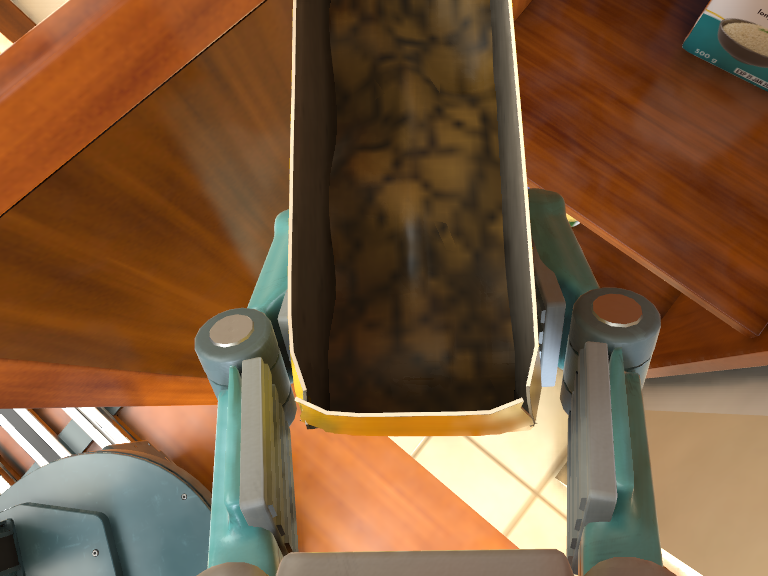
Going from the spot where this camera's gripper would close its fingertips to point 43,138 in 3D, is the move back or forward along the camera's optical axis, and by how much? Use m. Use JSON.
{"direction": "forward", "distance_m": 0.127}

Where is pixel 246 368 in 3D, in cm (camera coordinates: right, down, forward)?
(-2.5, 1.4, 9.8)

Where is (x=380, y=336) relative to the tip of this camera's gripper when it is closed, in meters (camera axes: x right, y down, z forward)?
(-0.010, 0.016, -0.012)

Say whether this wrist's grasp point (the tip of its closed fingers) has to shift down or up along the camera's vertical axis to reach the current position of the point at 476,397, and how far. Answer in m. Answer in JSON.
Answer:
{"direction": "down", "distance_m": 0.029}

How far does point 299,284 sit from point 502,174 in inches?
2.47

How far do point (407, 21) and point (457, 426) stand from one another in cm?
11.1

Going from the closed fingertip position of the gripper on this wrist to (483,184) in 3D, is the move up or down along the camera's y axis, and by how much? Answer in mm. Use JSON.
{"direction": "up", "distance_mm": 19}

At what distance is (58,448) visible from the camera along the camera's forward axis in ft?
3.32

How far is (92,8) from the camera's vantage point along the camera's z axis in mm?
237

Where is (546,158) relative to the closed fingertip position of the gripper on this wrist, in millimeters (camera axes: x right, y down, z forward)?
(160, -129, 433)

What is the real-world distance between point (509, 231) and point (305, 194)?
0.05m

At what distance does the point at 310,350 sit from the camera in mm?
107

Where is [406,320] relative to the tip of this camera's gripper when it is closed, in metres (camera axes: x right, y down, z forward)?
(-0.004, 0.012, -0.011)

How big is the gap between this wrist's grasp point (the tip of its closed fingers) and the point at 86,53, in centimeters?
20.4

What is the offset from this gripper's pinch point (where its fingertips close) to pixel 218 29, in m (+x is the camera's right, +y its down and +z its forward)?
(-0.095, -0.129, 0.149)

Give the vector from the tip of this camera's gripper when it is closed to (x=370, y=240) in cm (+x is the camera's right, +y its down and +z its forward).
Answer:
(-1.2, -0.6, -0.4)

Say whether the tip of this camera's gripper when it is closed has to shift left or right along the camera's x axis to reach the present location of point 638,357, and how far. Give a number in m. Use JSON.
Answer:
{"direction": "right", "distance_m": 0.036}

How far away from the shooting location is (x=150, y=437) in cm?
102.5

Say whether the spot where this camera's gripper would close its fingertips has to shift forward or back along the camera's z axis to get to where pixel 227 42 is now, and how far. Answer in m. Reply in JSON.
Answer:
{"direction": "forward", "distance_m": 0.161}

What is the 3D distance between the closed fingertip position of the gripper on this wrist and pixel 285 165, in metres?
0.33
